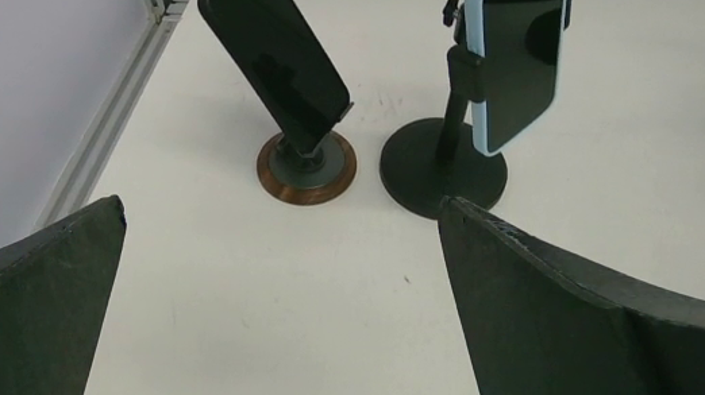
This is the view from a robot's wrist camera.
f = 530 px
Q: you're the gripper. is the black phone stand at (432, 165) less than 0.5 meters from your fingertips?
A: Yes
